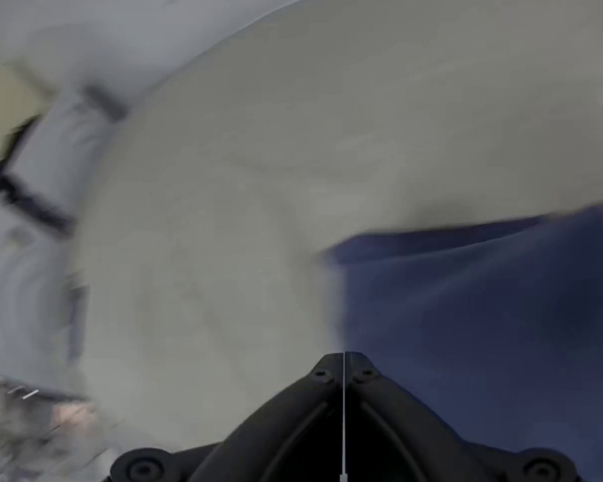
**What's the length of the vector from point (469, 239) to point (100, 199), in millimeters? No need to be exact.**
1175 mm.

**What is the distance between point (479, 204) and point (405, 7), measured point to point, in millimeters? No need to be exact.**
395 mm.

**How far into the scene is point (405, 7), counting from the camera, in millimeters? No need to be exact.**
342 mm.

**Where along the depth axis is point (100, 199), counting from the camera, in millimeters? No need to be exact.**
926 mm.

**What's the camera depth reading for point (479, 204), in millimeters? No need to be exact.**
185 mm.

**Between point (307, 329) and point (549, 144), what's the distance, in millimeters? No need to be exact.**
261 mm.

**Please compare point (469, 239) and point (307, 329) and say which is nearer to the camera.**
Point (469, 239).

